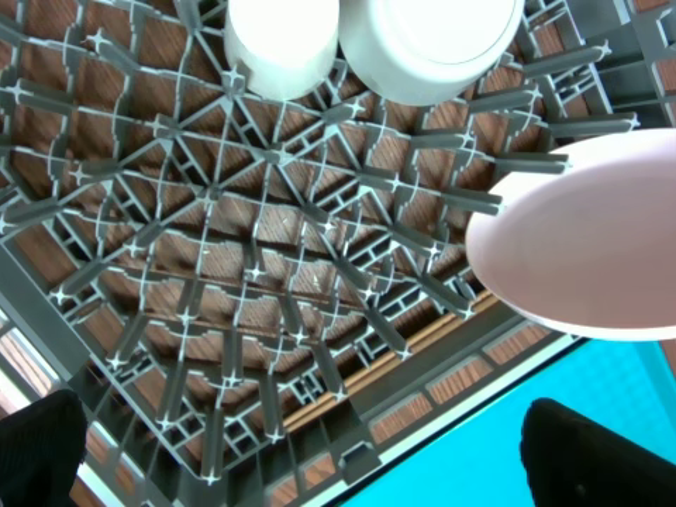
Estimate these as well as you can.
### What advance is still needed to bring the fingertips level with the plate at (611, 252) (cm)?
18.2 cm

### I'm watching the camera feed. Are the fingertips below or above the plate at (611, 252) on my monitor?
below

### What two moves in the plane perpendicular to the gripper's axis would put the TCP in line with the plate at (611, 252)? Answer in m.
right: 0.189 m; down: 0.050 m

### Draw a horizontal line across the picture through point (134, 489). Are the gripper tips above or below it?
above

